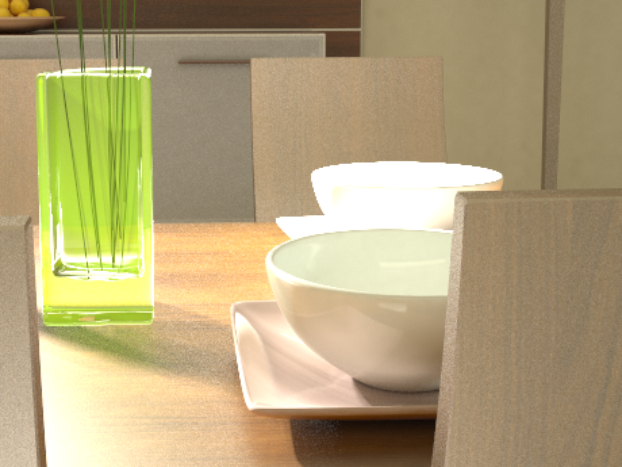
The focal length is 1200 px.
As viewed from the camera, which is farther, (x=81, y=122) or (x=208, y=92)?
(x=208, y=92)

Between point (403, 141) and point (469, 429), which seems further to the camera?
point (403, 141)

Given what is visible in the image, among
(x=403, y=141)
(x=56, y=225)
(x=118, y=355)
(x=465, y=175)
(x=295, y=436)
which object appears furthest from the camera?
(x=403, y=141)

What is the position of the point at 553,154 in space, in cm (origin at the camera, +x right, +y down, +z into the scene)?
(74, -24, 372)

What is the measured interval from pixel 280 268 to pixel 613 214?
1.61ft

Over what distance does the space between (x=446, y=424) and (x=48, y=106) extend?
2.23 ft

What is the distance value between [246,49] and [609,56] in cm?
128

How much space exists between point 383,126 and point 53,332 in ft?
3.72

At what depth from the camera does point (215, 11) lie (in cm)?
381

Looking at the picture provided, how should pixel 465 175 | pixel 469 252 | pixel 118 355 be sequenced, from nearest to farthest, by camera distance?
pixel 469 252 < pixel 118 355 < pixel 465 175

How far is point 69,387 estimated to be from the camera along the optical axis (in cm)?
99

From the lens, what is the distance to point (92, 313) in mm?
1182

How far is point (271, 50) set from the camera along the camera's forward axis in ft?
11.5

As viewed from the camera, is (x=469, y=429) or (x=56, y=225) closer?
(x=469, y=429)

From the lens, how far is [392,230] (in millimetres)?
1100

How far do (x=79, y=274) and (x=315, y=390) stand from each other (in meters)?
0.32

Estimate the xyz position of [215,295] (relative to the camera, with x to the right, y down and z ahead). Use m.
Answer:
(-0.11, 0.07, 1.32)

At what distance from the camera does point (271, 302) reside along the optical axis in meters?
1.13

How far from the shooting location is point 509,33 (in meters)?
3.97

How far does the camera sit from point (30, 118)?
2.11 meters

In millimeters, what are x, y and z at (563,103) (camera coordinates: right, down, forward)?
(836, -433, 4029)

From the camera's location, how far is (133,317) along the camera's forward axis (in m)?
1.19

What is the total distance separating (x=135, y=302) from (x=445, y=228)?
0.40m
